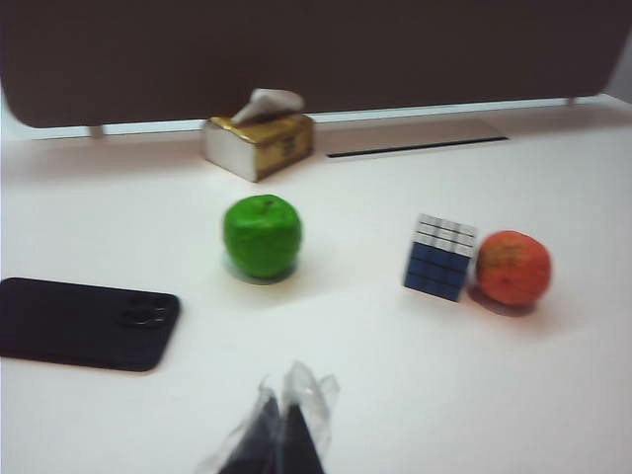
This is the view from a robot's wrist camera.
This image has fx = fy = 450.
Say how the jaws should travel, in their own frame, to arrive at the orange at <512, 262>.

right 0.180 m, then down 0.142 m, then forward 0.290 m

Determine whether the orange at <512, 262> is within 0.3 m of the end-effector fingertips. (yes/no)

no

